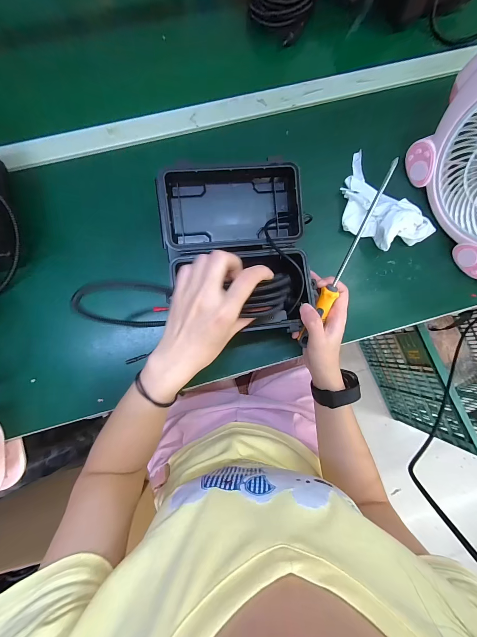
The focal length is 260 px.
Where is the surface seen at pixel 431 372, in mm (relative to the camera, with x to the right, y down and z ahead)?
(563, 156, 762)

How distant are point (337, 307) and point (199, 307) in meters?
0.192

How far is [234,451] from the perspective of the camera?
403mm

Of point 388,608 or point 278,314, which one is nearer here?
point 388,608

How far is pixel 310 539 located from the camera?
210mm

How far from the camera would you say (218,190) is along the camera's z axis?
0.352 meters

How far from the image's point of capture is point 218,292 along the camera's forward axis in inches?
9.83

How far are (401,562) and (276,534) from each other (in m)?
0.096

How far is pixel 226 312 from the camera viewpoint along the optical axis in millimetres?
248

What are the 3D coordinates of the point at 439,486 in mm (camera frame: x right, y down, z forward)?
(842, 703, 1093)

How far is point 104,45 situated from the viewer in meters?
0.660

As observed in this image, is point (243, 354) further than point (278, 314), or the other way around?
point (243, 354)

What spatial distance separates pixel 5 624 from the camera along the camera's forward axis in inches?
7.27

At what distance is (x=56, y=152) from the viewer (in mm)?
405

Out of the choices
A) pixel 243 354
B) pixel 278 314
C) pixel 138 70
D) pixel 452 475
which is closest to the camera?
pixel 278 314

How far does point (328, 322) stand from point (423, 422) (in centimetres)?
82.0

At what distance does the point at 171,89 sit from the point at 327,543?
1.014 meters

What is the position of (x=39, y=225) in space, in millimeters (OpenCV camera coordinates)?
(-312, -146, 409)

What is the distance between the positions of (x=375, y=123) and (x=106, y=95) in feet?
2.445

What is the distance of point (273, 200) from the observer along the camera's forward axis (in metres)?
0.357

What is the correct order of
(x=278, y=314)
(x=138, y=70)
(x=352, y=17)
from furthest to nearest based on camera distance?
1. (x=138, y=70)
2. (x=352, y=17)
3. (x=278, y=314)

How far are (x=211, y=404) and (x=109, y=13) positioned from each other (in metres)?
0.919

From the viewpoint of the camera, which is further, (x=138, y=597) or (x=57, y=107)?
(x=57, y=107)
